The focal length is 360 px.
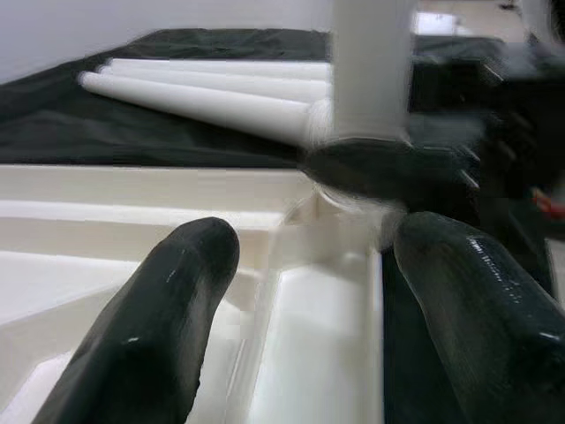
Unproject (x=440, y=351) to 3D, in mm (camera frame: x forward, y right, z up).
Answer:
(78, 33, -31)

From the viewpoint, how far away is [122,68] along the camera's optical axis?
45.7 centimetres

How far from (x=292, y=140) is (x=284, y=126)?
0.51 inches

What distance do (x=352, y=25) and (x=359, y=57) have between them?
0.012 meters

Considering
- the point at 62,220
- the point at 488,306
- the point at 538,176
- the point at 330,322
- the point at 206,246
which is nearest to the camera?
the point at 488,306

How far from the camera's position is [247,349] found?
15.4 cm

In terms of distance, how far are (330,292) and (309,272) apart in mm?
17

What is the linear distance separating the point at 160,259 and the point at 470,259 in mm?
61

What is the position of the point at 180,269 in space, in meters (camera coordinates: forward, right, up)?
(0.068, -0.020, -0.011)

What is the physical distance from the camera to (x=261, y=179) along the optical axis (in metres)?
0.228

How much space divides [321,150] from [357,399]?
99 mm

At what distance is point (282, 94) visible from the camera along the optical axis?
1.095ft

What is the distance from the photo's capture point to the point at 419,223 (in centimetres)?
9.0

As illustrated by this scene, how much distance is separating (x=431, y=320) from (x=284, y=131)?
0.220 meters

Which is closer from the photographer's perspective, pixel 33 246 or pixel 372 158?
pixel 372 158

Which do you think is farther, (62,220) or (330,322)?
(62,220)

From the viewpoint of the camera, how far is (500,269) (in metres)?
0.064

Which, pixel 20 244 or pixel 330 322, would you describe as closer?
pixel 330 322

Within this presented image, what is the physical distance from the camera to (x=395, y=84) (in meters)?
0.142

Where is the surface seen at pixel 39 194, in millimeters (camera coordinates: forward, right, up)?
(255, -180, 11)

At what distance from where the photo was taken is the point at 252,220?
22.3cm

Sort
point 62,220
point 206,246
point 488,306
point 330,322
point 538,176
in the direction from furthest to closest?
point 62,220 > point 330,322 > point 538,176 > point 206,246 > point 488,306

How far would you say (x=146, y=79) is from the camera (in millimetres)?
419
